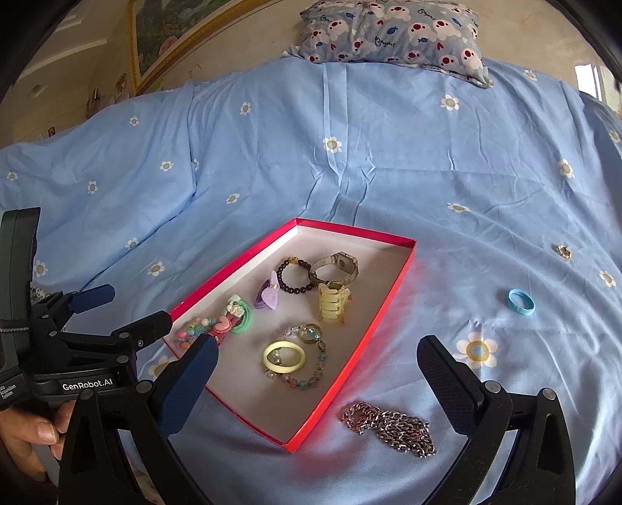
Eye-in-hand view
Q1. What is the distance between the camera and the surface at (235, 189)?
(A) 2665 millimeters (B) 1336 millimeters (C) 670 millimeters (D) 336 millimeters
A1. (C) 670 millimeters

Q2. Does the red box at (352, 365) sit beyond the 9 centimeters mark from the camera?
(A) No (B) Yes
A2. (B) Yes

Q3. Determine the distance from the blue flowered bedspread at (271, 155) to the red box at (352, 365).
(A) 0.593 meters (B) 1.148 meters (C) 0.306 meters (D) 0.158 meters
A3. (A) 0.593 meters

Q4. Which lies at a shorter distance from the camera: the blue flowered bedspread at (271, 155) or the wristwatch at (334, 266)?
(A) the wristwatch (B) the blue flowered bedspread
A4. (A) the wristwatch

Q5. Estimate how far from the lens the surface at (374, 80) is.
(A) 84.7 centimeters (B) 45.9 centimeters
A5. (B) 45.9 centimeters

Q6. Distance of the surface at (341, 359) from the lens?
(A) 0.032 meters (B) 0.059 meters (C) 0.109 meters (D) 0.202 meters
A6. (D) 0.202 meters

